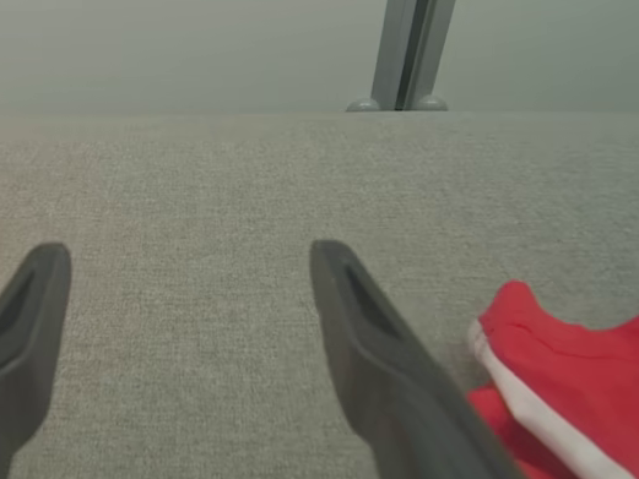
**Question:** At what distance from the camera does point (638, 92) appear? I need it in cm. Leave out the unit.
**Answer:** 74.5

**Question:** Quick one: point (110, 464) nearer the lens than point (355, 39)?
**Answer:** Yes.

**Question:** Please report the distance between the lens and point (146, 36). I need it in cm. Leave out the unit.
**Answer:** 62.2

